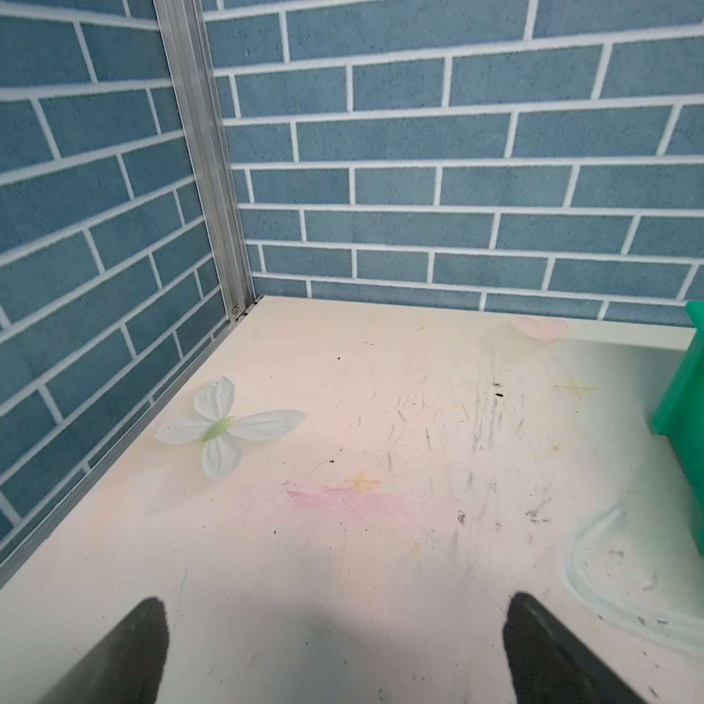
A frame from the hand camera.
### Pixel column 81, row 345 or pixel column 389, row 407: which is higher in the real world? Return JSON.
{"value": "pixel column 81, row 345"}

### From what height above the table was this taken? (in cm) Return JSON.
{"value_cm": 21.2}

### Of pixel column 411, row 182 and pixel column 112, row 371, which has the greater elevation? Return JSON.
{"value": "pixel column 411, row 182"}

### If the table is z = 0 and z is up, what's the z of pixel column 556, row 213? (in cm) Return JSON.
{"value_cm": 8.8}

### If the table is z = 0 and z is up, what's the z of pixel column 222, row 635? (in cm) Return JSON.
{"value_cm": 0.0}

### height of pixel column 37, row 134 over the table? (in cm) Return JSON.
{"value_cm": 19.2}

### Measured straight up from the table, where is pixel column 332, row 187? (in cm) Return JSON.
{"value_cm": 11.2}

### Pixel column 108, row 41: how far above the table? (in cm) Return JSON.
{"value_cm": 24.3}

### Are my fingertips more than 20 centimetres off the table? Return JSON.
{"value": false}

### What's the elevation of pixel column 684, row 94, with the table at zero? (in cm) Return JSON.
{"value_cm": 17.6}

